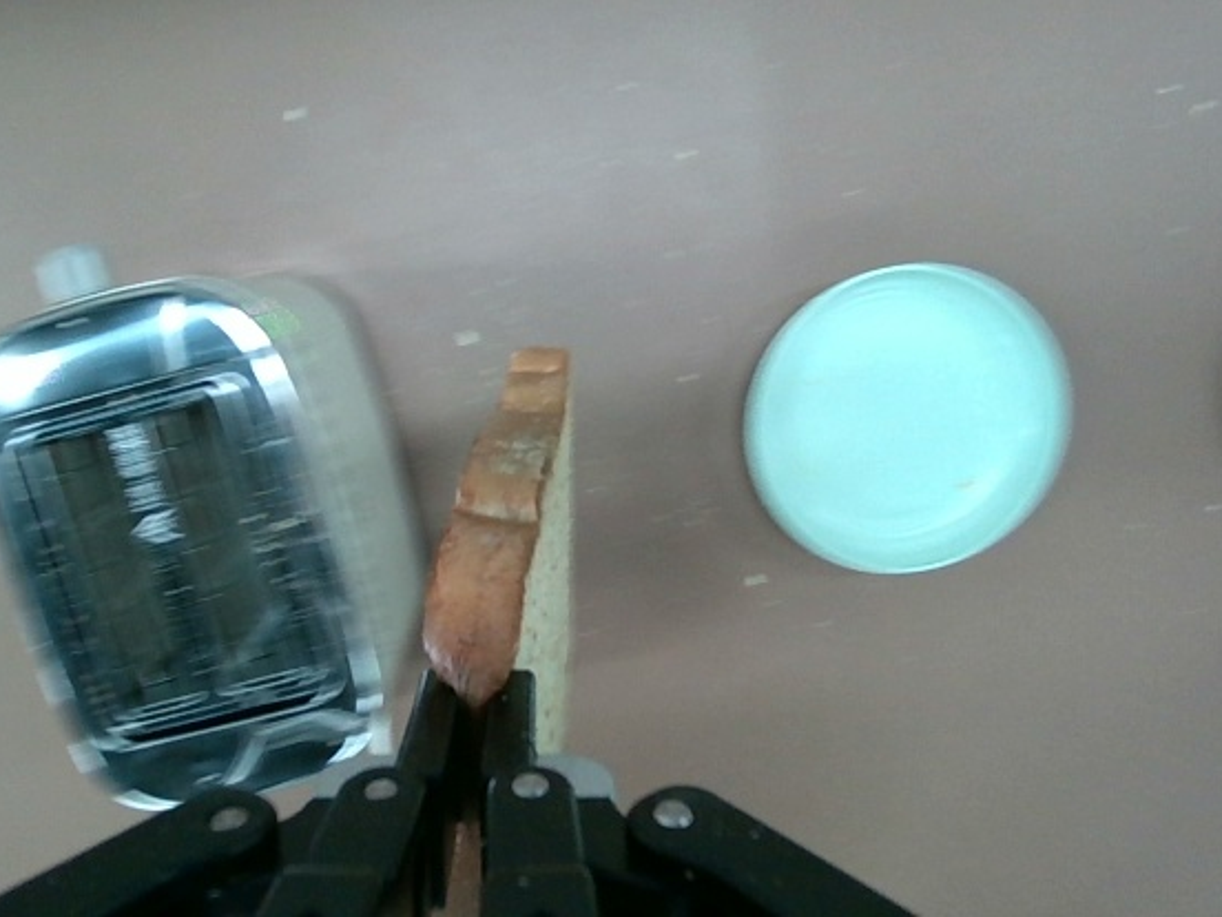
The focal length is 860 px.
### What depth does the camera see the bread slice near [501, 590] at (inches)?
Approx. 6.1 inches.

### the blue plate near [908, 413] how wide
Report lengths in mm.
Approx. 205 millimeters.

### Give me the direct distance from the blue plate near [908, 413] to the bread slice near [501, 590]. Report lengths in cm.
Approx. 47.2 centimeters.

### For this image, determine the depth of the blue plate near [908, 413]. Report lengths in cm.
Approx. 55.3 centimeters.

